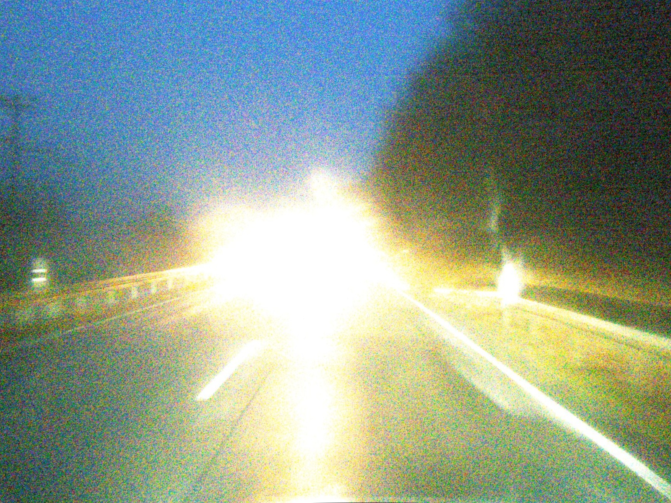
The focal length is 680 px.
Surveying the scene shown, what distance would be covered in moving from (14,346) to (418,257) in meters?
29.6

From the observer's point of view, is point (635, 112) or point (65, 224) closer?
point (65, 224)

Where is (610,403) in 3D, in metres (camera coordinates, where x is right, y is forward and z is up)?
(2.79, 6.75, -1.46)

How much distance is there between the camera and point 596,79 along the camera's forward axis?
16.2m

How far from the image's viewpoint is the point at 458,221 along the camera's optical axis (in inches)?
1573

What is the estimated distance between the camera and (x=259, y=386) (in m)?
7.35

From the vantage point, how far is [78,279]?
13197mm

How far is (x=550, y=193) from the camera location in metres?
22.6

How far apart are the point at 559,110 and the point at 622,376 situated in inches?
638

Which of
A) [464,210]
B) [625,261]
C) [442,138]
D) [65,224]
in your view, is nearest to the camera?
[625,261]

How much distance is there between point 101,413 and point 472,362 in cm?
490

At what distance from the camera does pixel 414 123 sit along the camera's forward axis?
3991 centimetres

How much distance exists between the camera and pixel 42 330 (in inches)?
488

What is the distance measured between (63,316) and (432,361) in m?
9.06

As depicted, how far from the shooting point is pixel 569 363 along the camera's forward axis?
29.0 feet

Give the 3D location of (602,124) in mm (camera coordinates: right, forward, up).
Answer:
(7145, 17829, 3240)

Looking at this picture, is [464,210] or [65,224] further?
[464,210]

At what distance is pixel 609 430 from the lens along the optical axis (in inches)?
226

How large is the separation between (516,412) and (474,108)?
21.8 meters

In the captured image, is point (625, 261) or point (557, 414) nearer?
point (557, 414)

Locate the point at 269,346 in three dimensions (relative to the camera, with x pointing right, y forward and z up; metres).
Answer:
(-0.99, 10.28, -1.37)

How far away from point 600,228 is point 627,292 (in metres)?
4.60

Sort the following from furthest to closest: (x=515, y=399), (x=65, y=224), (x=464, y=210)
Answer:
(x=464, y=210) > (x=65, y=224) > (x=515, y=399)
